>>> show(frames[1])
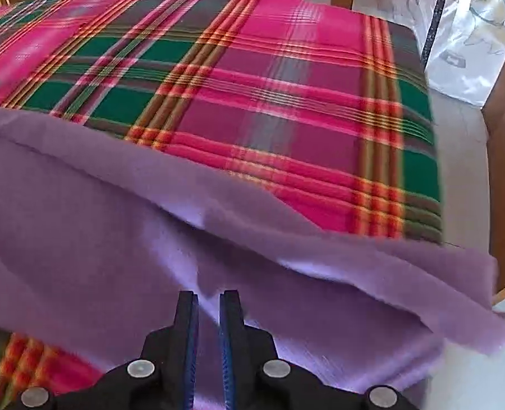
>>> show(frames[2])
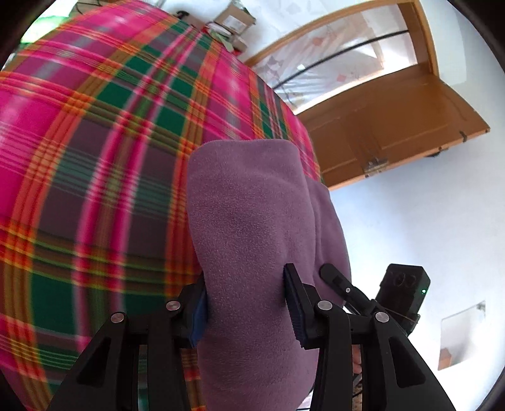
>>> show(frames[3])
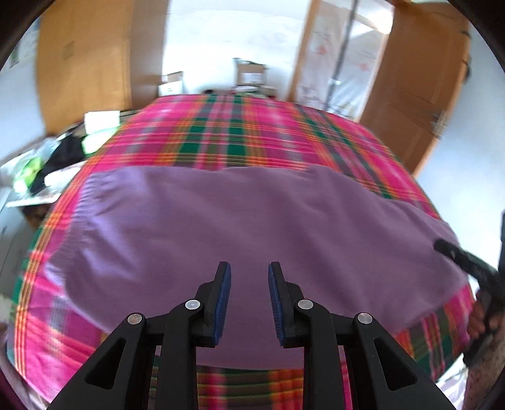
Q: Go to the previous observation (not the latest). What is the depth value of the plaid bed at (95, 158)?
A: 116 millimetres
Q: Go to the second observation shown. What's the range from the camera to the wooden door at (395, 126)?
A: 975 millimetres
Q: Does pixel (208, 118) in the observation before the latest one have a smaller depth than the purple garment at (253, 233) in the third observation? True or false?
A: false
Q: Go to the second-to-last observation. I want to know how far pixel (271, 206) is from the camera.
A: 121 millimetres
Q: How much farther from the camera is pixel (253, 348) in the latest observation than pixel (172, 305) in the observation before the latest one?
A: 25 millimetres
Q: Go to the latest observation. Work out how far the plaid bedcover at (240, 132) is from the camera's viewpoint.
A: 344 millimetres
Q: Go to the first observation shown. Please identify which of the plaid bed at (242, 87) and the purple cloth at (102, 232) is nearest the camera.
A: the purple cloth
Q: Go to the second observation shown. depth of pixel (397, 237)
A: 1089 millimetres
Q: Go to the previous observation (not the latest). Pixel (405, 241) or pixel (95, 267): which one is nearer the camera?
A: pixel (95, 267)
